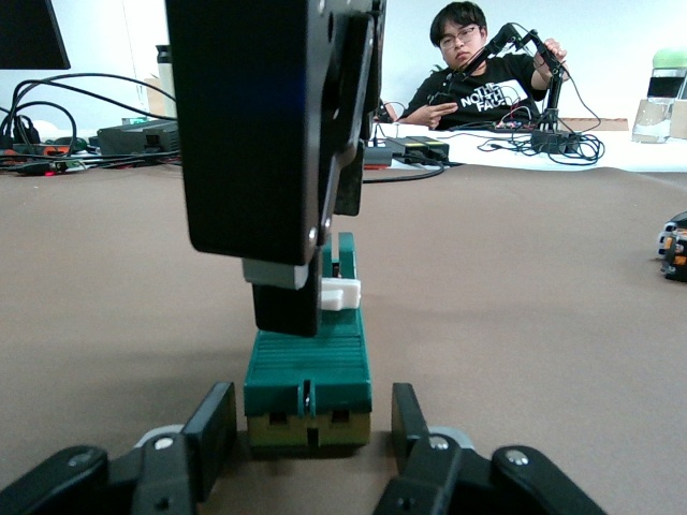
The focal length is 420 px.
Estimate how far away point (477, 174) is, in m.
0.622
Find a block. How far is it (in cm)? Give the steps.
Position in the image: (309, 376)
Edge pixels: (246, 378), (369, 375)
Apparent span = sqrt((369 - 246)^2 + (378 - 375)^2) = 123 px
Physical span ≈ 4.2 cm
Distance = focal length * physical span / apparent span = 420 * 4.2 / 123 = 14.3 cm
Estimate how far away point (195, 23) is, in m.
0.085
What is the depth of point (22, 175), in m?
0.616
